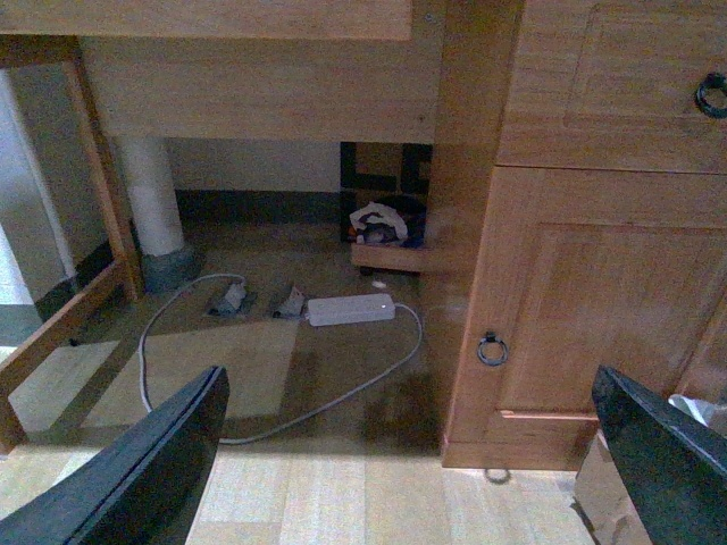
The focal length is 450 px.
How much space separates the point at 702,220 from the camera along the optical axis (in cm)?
52.3

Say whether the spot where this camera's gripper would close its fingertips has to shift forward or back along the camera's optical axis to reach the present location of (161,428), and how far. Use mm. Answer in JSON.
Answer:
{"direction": "back", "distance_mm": 23}

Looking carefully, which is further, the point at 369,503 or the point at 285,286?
the point at 285,286

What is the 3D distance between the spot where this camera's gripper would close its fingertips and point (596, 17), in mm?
468

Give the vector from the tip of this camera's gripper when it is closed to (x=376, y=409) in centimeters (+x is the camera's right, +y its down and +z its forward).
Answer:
(1.6, 22.9, 76.2)

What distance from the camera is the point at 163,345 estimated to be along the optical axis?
1.006m

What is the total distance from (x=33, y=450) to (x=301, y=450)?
0.462 metres

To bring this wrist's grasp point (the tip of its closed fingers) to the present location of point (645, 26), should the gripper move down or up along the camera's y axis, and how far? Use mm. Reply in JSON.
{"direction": "up", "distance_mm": 260}

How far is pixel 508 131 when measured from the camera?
1.561 feet

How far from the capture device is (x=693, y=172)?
0.488m

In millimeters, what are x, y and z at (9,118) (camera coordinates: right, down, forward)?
(-679, -305, 858)

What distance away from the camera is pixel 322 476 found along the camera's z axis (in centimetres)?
73.8

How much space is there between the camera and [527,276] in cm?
56.8

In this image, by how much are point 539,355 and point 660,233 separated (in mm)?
217

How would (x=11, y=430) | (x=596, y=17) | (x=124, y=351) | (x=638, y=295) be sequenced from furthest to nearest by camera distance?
(x=124, y=351)
(x=11, y=430)
(x=638, y=295)
(x=596, y=17)

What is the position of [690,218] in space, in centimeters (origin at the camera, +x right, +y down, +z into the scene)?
(38.0, -6.9, 52.2)

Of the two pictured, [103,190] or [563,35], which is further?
[103,190]

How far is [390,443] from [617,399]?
0.753 metres

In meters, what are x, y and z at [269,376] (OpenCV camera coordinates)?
(-0.196, 0.205, 0.938)

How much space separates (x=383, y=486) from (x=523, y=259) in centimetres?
42.7

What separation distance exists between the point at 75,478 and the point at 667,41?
0.553 m

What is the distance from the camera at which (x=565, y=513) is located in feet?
2.265

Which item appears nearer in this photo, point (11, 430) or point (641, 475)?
point (641, 475)

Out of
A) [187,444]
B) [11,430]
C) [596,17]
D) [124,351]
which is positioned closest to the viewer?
[187,444]

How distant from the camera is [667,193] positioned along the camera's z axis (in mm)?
505

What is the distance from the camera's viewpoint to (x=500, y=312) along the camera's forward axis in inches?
23.73

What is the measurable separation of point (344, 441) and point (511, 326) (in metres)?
0.377
